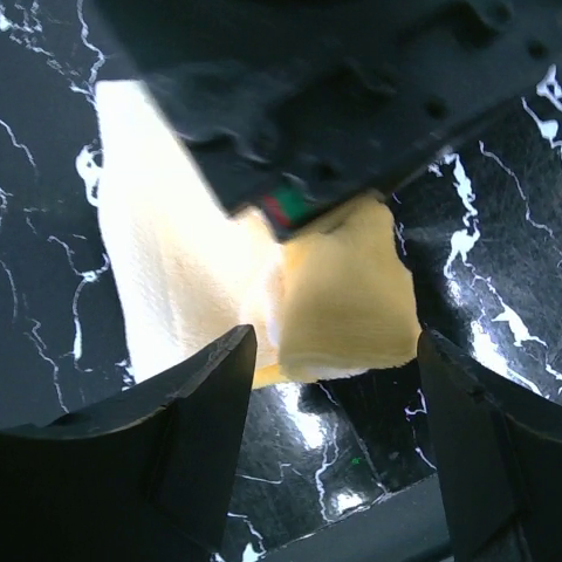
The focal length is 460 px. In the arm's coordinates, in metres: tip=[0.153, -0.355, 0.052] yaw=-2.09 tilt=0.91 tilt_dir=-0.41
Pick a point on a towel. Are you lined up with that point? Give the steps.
Towel: pixel (326, 297)
Spot straight below the gripper: (337, 343)
Gap right in the image ~ -0.003 m
Gap up in the image ~ 0.016 m
Image right, in the arm's axes = (cos(yaw), sin(yaw)) = (cos(-2.09), sin(-2.09)) = (-0.496, -0.868)
Image up, in the arm's axes = (-sin(yaw), cos(yaw)) = (0.868, -0.496)
Move = gap right * image right + gap up * image up = -0.003 * (-0.496, -0.868) + 0.016 * (0.868, -0.496) = (0.015, -0.005) m
Target = tip + move = (0.153, -0.355) + (0.015, -0.005) = (0.168, -0.360) m
Length of the move = sqrt(0.015**2 + (-0.005)**2) = 0.016 m
Lined up (within 0.02 m)? 0.016 < 0.02, so yes
